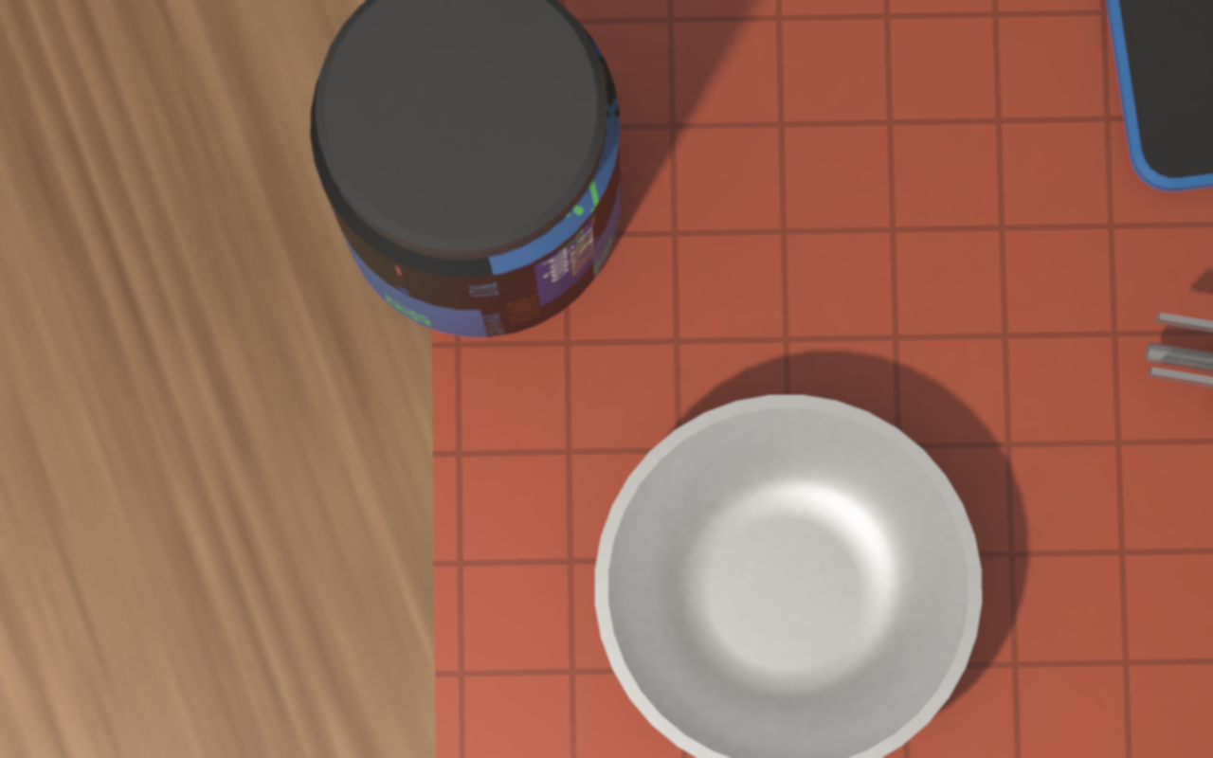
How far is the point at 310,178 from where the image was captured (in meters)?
0.901

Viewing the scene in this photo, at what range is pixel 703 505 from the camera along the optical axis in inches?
34.76

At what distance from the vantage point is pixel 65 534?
0.890 m

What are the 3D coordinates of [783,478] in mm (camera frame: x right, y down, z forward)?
(41, 23, 884)

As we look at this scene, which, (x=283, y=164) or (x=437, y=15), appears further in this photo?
(x=283, y=164)

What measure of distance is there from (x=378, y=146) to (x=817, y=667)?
0.580 feet

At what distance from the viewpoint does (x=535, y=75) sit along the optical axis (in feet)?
2.582

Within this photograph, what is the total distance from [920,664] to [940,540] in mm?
29

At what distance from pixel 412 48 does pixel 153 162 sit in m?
0.133

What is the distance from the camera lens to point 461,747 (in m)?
0.882

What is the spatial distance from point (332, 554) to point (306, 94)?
4.30 inches

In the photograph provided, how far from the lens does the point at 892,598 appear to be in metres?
0.881

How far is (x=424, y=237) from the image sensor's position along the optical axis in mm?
783

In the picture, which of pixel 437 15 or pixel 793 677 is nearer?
pixel 437 15

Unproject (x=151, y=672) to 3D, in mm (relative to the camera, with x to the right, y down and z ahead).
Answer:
(-105, 68, 886)

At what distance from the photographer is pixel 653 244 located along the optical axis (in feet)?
2.945

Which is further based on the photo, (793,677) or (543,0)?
(793,677)
